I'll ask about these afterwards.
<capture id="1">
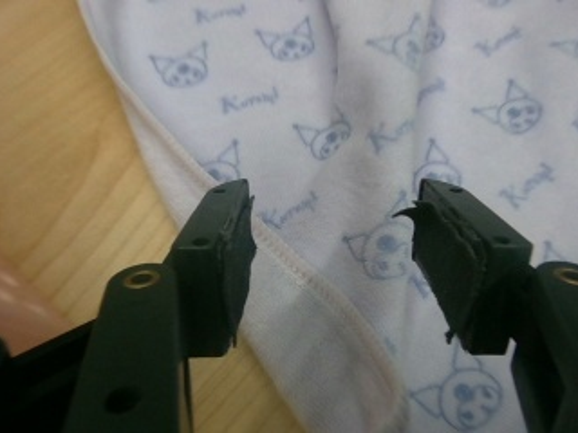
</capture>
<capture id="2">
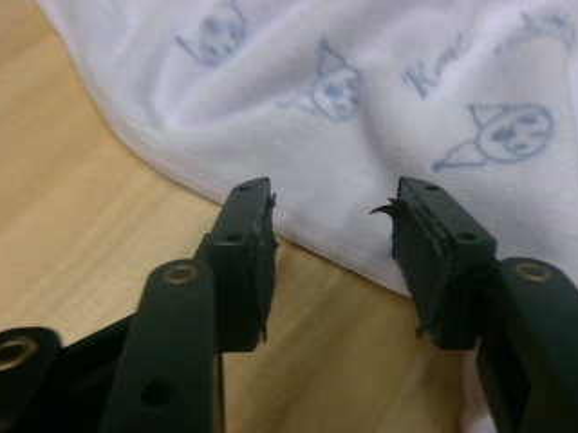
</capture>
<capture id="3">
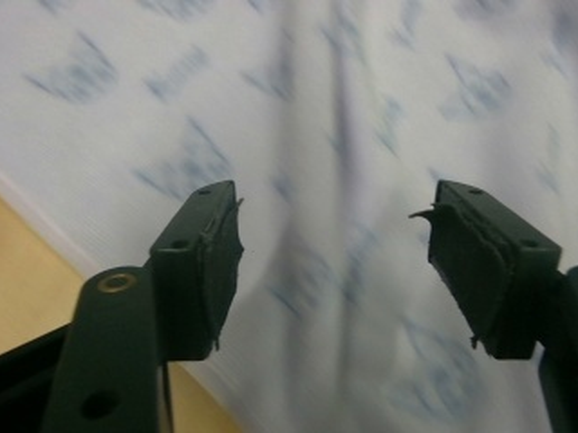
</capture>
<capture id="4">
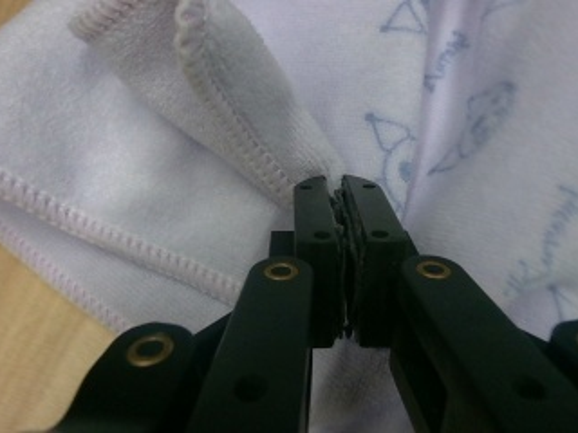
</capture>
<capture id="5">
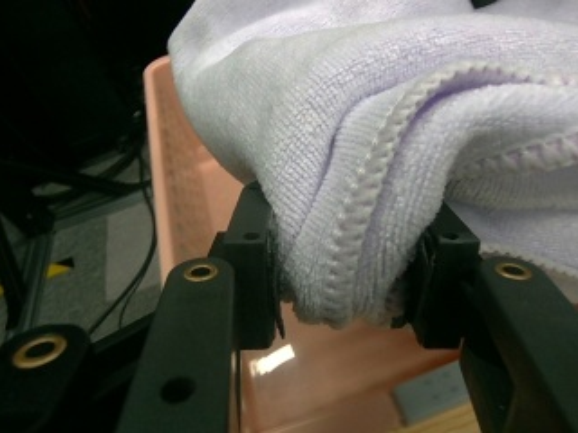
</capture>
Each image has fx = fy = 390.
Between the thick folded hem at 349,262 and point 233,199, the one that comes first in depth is the thick folded hem at 349,262.
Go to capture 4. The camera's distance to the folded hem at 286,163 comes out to 11.3 centimeters.
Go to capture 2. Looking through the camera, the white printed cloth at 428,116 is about 11.2 centimeters away.
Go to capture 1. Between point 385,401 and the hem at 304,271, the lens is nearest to point 385,401.
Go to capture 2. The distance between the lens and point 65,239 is 12.4 centimeters.
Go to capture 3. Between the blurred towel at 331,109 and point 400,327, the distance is 9.4 centimeters.
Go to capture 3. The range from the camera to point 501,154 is 16.5 centimeters.
